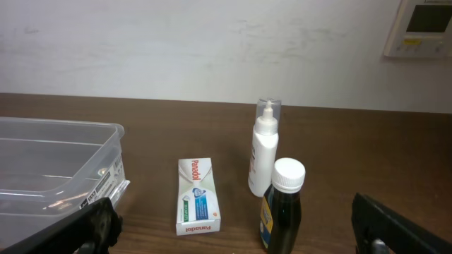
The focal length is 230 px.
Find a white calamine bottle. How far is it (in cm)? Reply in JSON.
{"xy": [265, 137], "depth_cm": 28.6}
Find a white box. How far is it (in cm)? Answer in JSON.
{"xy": [198, 219], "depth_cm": 26.4}
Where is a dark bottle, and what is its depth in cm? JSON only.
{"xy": [281, 204], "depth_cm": 21.6}
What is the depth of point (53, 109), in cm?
57.4
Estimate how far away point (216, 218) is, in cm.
26.8
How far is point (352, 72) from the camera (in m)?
0.57
